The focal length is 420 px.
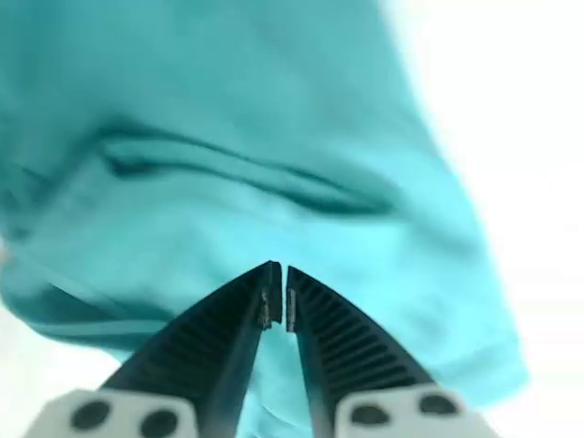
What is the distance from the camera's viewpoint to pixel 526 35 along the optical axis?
141mm

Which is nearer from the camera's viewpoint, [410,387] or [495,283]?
[410,387]

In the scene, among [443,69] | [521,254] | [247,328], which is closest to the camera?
[247,328]

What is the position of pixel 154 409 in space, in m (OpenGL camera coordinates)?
(-0.023, -0.032, -0.073)

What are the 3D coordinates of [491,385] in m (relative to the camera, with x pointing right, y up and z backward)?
(0.095, -0.079, -0.198)

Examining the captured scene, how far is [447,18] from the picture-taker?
139 mm

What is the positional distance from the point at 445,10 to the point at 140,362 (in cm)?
13.7

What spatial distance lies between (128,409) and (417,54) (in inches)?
5.23

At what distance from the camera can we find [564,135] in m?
0.154

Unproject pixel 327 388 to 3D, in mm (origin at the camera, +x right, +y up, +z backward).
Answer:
(7, -34, -85)

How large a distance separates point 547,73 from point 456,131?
36 millimetres

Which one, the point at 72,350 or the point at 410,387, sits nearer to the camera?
the point at 410,387

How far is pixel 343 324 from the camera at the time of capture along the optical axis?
105mm

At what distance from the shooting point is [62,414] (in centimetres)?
7.1

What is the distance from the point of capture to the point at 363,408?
75mm

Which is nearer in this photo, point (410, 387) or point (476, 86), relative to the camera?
point (410, 387)

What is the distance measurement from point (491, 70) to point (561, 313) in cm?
11.4

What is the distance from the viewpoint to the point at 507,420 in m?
0.207

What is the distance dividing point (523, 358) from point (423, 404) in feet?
0.488

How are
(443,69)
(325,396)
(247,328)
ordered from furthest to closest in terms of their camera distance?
(443,69), (247,328), (325,396)

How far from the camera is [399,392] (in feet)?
0.255

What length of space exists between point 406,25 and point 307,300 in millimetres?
96

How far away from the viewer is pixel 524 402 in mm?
204
